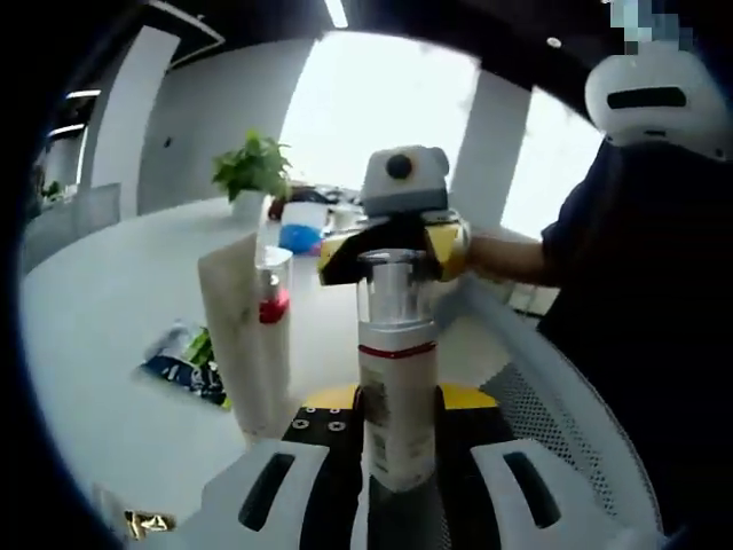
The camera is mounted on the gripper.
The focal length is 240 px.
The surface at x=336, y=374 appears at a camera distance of 11 in.
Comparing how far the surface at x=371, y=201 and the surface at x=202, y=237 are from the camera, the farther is the surface at x=202, y=237.
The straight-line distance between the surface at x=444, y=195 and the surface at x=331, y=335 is 10 in.
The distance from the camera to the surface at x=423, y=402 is 4 in.
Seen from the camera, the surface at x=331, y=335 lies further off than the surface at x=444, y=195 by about 6 in.
